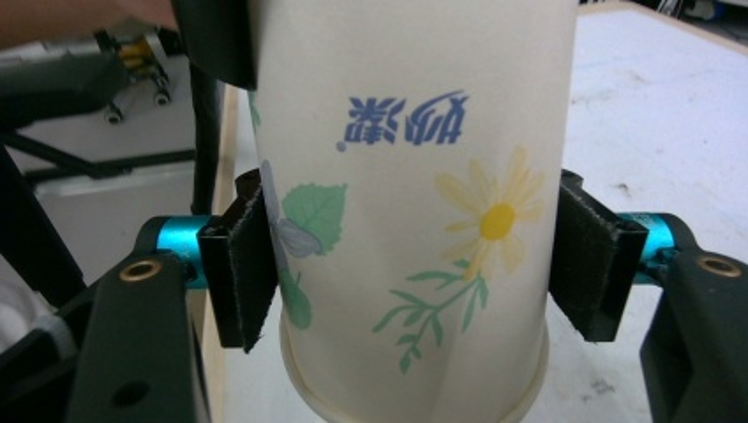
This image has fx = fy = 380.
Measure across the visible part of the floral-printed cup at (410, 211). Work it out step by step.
True size ~ 5.8 cm
Edges: (269, 211), (554, 211)
Size in the image = 554 - 269 = 285 px
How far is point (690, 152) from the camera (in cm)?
27.9
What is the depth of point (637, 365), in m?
0.170
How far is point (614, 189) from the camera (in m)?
0.255
